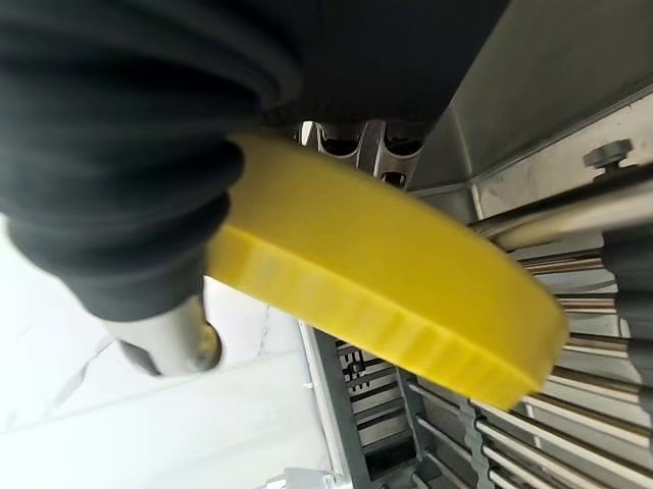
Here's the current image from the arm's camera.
distance to pixel 213,228 minus distance to pixel 120,24 = 2.5 cm
pixel 330,95 range from camera = 7.7 cm
estimated 3D distance, pixel 565,46 to pixel 573,83 = 2.8 cm
pixel 266,390 ↔ pixel 120,24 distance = 44.3 cm
